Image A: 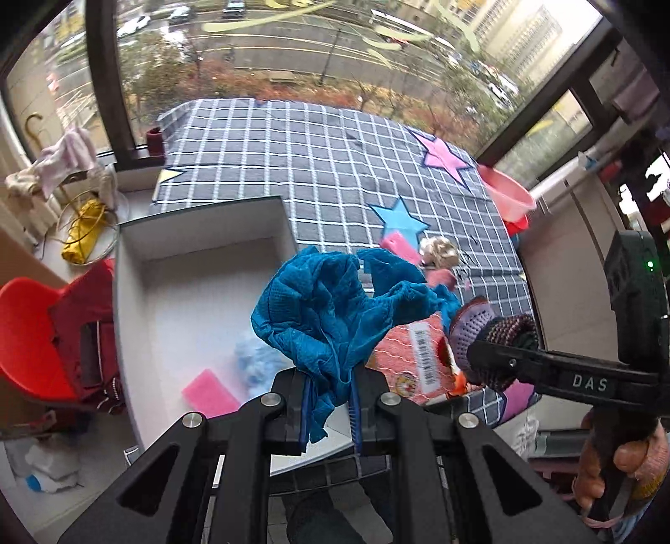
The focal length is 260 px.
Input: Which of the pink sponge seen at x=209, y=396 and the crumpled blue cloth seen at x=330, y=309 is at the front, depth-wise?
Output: the crumpled blue cloth
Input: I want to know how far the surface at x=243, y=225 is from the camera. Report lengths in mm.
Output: 315 mm
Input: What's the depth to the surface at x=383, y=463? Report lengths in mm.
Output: 285 mm
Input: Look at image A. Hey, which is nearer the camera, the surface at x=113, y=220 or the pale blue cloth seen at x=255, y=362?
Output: the pale blue cloth seen at x=255, y=362
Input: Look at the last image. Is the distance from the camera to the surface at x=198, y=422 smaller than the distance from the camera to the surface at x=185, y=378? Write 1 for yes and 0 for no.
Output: 1
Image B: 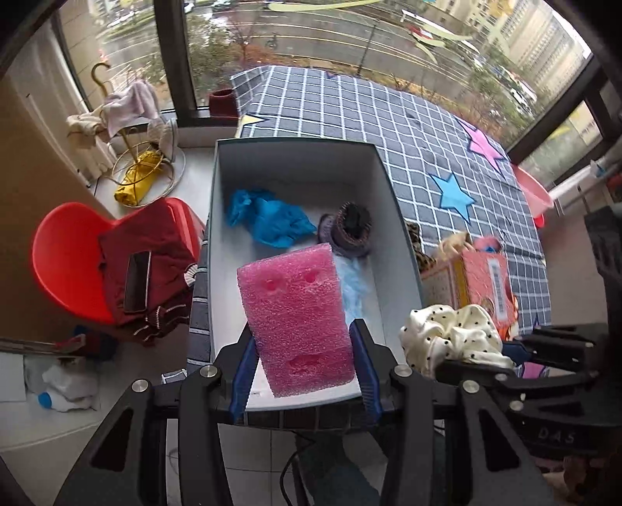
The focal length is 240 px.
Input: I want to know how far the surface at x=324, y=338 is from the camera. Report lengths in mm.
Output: 103 mm
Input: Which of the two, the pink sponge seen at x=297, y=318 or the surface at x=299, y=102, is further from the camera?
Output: the surface at x=299, y=102
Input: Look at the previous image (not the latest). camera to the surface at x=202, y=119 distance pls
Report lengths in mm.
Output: 413 mm
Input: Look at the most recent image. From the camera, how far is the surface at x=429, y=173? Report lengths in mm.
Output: 417 mm
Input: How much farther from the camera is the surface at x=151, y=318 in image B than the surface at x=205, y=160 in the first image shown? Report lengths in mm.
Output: 82 mm
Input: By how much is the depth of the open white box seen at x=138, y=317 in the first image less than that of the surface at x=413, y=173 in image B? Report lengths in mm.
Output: 161 mm
